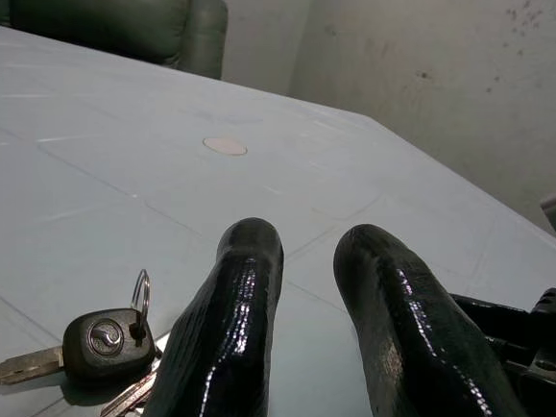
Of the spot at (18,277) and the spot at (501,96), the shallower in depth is the spot at (18,277).
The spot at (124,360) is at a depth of 152 millimetres.
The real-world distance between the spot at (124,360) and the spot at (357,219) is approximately 247 millimetres.
